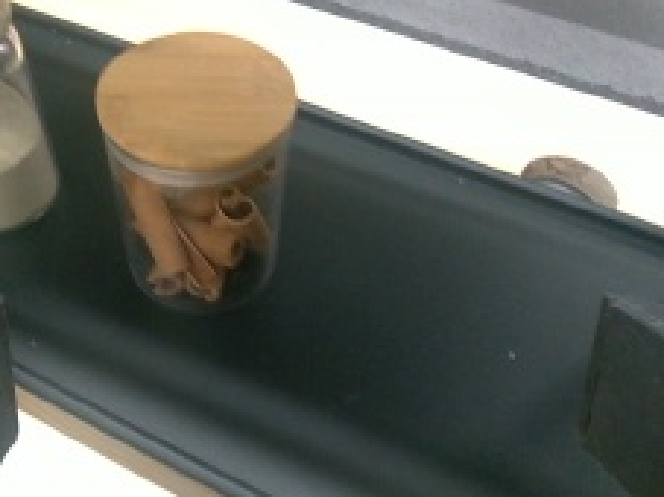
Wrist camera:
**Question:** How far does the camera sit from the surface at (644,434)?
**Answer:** 0.088 metres.

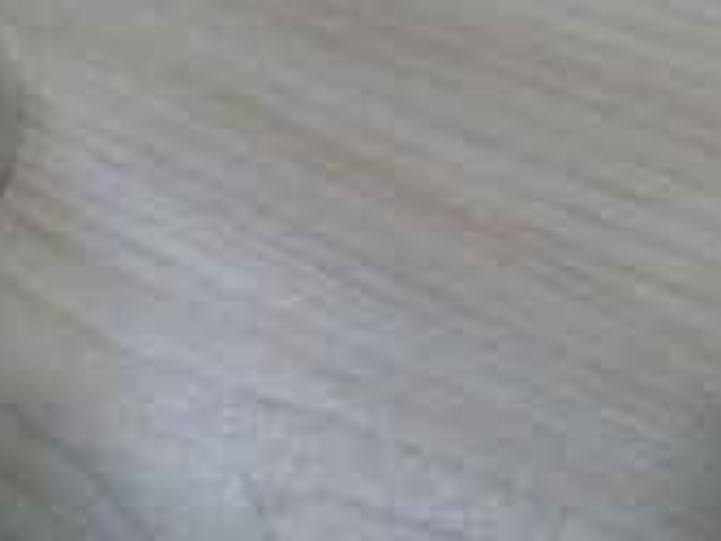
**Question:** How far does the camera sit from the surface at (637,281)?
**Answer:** 0.113 metres.

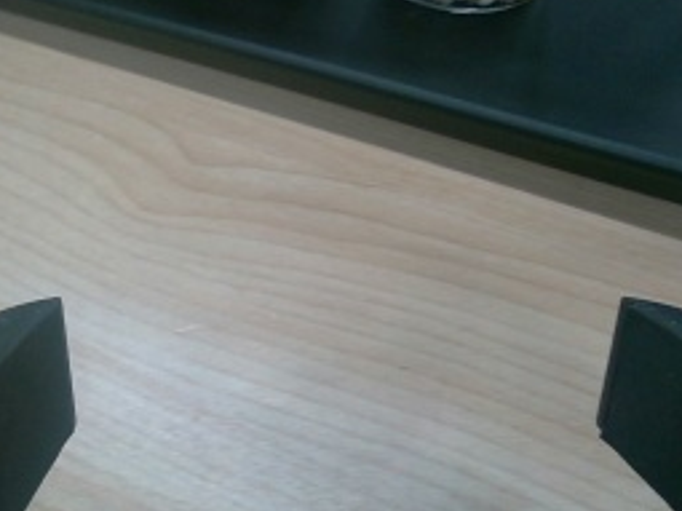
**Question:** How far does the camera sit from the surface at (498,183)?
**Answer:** 0.189 metres.

